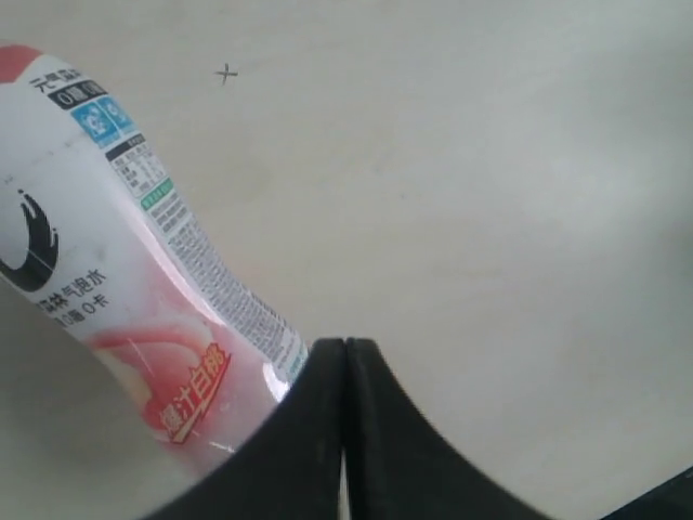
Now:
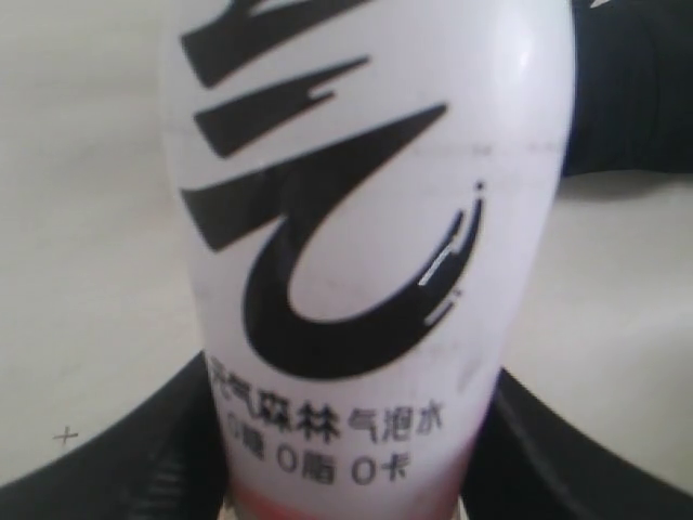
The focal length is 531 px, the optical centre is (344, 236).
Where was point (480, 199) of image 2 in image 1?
moved
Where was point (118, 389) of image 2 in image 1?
[261, 30]
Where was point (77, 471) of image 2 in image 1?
on the gripper
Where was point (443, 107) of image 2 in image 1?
out of view
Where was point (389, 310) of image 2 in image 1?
moved
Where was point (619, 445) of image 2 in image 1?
[686, 193]
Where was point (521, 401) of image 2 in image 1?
on the gripper
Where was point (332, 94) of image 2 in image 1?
out of view
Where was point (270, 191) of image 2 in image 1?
out of view
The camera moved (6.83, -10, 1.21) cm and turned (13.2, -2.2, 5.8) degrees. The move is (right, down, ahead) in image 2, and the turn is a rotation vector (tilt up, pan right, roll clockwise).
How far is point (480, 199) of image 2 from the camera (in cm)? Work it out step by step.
Match in image 1: it moved, so can't triangulate
Depth by eye: about 6.0 cm
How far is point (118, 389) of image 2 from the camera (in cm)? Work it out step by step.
Match in image 1: (261, 30)
Lens distortion: small
Without the rotation = (261, 30) rotated by (-13.2, 2.2, -5.8) degrees = (273, 170)
Shift in y = 170 - 389 = -219 px
Pixels from centre = 170 - 236 = -66 px
Depth = (focal length * move down - pixels from centre * move ahead) / shift = (531 * (-10) - (-66) * 1.21) / (-219) = (-5310 - (-79.86)) / (-219) = -5230.14 / (-219) = 23.9 cm
